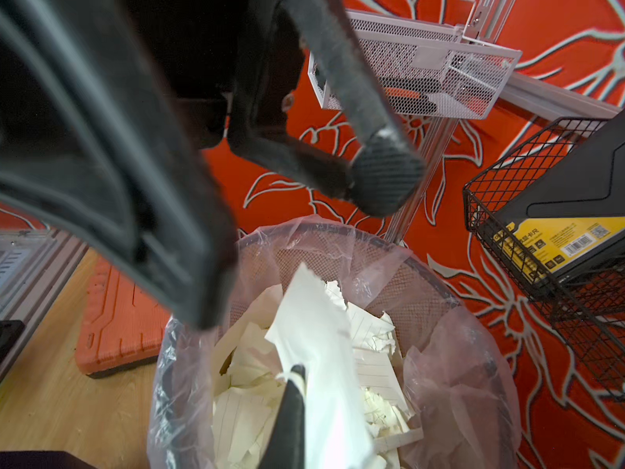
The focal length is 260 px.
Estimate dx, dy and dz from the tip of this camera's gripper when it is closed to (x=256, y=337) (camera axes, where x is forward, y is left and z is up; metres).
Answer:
(0.163, 0.054, -0.046)

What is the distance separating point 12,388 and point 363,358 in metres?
0.482

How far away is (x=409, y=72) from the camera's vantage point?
0.333 meters

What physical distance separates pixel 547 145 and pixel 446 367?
1.089ft

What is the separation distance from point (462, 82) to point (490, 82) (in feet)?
0.132

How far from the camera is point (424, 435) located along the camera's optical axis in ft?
0.652

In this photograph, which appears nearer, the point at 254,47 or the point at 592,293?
the point at 254,47

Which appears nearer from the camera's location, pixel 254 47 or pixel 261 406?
pixel 254 47

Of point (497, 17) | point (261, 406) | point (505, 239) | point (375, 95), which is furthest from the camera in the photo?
point (497, 17)

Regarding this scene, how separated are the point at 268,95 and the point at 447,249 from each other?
1.818ft

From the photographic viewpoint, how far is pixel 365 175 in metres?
0.073

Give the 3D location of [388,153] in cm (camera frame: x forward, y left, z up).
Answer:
(6.6, -1.9, 1.9)

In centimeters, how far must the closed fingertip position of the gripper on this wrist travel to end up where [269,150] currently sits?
8.0

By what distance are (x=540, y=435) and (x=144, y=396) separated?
0.560m

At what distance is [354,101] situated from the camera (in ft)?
0.221

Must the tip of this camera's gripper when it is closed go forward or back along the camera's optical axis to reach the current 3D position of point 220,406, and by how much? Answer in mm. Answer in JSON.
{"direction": "forward", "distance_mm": 119}

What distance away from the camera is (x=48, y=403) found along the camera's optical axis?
1.151 feet

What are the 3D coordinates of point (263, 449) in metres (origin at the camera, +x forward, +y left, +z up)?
(0.198, 0.037, -0.149)

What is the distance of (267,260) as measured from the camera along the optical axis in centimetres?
26.3

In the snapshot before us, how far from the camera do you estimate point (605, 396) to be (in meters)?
0.315

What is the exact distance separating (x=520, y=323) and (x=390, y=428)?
12.68 inches

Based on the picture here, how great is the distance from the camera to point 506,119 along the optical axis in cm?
42.4

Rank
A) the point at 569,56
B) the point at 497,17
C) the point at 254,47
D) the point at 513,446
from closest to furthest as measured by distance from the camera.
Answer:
the point at 254,47 → the point at 513,446 → the point at 569,56 → the point at 497,17

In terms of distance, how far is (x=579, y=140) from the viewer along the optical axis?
317mm

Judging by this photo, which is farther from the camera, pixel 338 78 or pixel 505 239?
pixel 505 239

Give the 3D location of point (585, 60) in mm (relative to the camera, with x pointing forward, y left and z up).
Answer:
(319, -328, 194)

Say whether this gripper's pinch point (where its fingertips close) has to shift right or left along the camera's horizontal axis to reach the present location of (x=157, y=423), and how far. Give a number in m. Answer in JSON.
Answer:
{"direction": "left", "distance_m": 0.081}
